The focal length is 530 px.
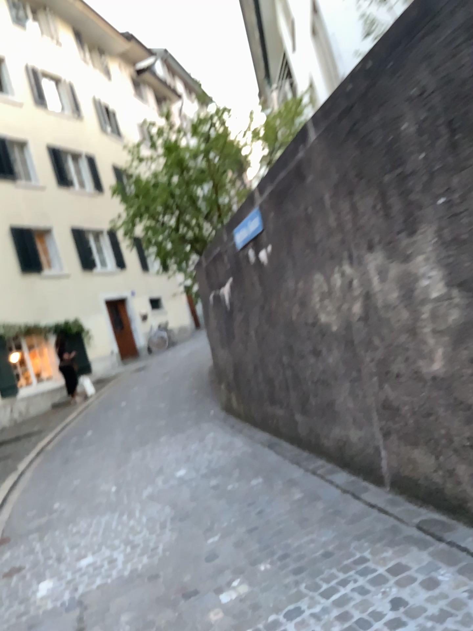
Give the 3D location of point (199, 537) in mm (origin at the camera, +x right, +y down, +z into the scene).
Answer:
(-237, 1516, 3508)

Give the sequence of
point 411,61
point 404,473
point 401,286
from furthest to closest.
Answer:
point 404,473, point 401,286, point 411,61

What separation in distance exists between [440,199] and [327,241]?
114cm

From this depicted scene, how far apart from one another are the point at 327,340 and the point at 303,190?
1.09m

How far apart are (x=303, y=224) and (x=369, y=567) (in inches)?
90.3

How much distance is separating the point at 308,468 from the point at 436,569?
1782mm

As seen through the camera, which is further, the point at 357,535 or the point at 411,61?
the point at 357,535

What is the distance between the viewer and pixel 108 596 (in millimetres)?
3111

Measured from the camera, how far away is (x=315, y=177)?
3.56 metres

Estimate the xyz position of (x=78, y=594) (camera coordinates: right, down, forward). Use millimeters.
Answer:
(-962, 1755, 3254)

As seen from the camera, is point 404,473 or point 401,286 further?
point 404,473

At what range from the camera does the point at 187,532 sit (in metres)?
3.65

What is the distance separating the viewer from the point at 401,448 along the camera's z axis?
312cm

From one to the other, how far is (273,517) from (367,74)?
2749 millimetres

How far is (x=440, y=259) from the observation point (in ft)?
8.38

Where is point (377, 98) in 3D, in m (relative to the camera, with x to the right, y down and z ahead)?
(0.75, -1.11, 2.79)

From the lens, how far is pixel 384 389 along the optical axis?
320 centimetres

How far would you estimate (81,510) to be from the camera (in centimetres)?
475

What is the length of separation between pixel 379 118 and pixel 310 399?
7.59 ft

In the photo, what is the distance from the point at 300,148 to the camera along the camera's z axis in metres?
3.74

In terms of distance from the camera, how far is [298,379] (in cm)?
449

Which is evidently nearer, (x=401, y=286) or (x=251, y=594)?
(x=251, y=594)

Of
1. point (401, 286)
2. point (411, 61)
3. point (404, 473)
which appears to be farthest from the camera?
point (404, 473)
